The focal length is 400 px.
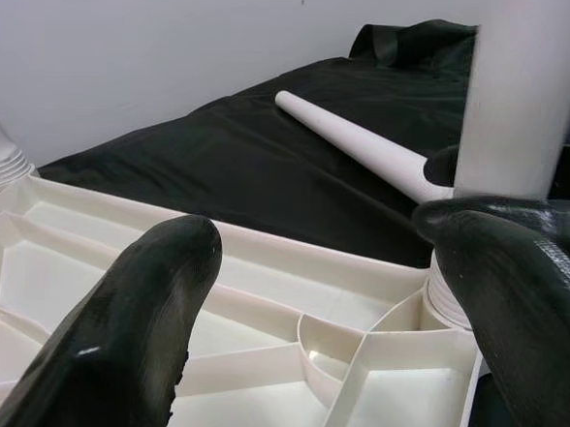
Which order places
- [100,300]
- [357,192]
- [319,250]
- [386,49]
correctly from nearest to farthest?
[100,300], [319,250], [357,192], [386,49]

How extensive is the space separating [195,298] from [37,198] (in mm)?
435

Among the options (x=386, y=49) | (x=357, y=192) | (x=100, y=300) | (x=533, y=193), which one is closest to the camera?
(x=100, y=300)

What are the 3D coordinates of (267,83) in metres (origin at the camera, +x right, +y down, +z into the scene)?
(-0.031, -0.224, 0.678)

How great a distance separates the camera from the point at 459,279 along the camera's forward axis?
0.09 metres

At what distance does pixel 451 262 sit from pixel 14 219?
417mm

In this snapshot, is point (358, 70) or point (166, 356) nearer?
point (166, 356)

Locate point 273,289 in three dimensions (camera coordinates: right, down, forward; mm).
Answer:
(-8, 52, 270)

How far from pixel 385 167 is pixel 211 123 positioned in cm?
29.3

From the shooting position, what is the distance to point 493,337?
0.08 meters

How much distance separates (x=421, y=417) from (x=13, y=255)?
365 mm

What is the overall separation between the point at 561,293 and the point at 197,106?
0.60 m

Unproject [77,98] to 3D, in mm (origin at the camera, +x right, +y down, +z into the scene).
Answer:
(-266, -148, 508)

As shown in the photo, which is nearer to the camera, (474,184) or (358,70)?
(474,184)

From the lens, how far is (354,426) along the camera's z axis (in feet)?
0.60

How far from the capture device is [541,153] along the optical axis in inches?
6.58

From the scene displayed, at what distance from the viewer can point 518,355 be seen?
2.73 inches

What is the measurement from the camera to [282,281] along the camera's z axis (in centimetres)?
27.9

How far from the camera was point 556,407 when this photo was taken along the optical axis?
0.204ft

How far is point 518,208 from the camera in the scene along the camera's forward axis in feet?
0.54

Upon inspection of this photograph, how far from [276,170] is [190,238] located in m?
0.35

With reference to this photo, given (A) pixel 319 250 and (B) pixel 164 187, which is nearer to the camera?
(A) pixel 319 250

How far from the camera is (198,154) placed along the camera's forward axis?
1.641 feet
